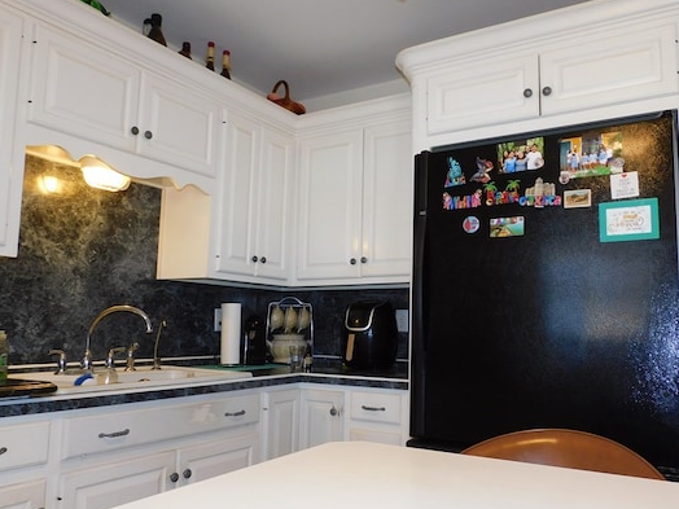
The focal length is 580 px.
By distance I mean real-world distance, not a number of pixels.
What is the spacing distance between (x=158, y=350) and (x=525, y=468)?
224 centimetres

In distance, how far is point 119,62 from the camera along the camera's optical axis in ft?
7.68

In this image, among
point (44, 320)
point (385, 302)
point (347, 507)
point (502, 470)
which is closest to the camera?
point (347, 507)

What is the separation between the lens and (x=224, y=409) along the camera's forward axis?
2.35 m

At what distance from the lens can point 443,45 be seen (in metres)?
2.44

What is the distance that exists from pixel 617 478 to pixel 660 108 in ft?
5.14

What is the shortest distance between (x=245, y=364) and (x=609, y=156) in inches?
80.4

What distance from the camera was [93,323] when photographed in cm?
251

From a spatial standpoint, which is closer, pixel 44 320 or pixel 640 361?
pixel 640 361

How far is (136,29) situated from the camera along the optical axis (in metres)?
2.92

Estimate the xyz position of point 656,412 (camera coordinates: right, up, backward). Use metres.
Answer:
(0.97, -0.49, -1.75)

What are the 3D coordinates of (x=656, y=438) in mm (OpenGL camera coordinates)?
(969, -563, -1736)

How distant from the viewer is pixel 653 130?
6.17 ft

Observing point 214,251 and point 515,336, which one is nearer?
point 515,336

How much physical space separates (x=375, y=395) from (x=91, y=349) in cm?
125

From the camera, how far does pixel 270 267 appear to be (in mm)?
3088

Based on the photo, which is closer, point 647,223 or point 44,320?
point 647,223

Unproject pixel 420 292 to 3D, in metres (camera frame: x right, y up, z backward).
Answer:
(0.31, -0.14, -2.21)

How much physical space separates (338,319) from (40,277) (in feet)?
5.22

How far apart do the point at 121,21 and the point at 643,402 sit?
2770mm

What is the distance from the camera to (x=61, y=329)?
2.42 meters

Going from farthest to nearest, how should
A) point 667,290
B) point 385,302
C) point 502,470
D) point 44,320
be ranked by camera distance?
point 385,302 → point 44,320 → point 667,290 → point 502,470

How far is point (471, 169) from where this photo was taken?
221 centimetres
